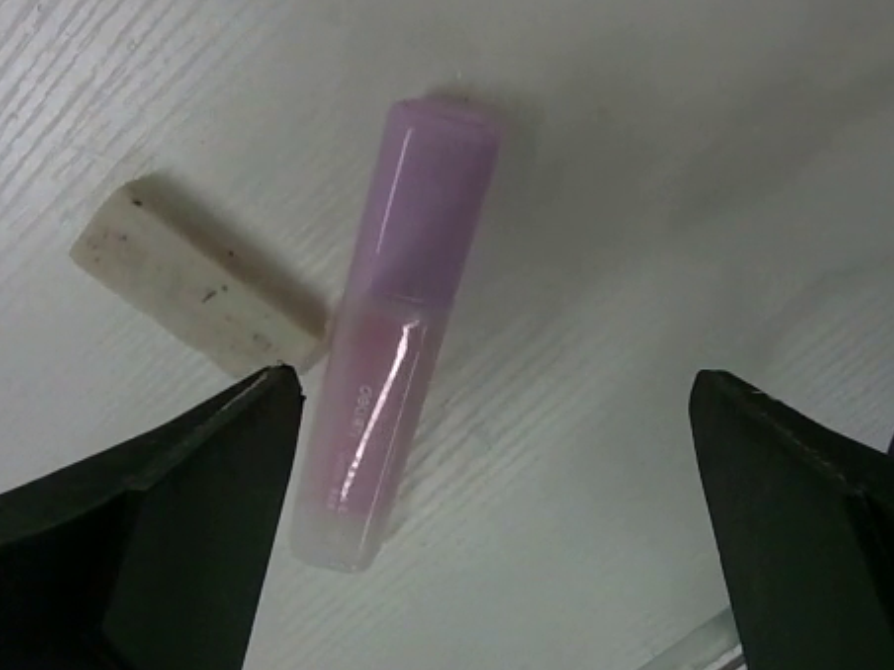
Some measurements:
1. How wide do my fingers need to spread to hold the pale eraser @ (192,275)? I need it in cm. Spell it out.
three centimetres
2. The pale eraser @ (192,275) — real length? I need it in cm. Spell it out.
six centimetres
3. What's the range from the camera to the pale eraser @ (192,275)? I need it in cm. Spell it out.
sixteen centimetres
4. What's the range from the camera to the pink marker @ (390,331)? I need it in cm. Spell it out.
seventeen centimetres
5. Estimate, in the real 3D scene, the distance from the pink marker @ (390,331) to the pale eraser @ (192,275). I need it in cm. Spell it out.
four centimetres
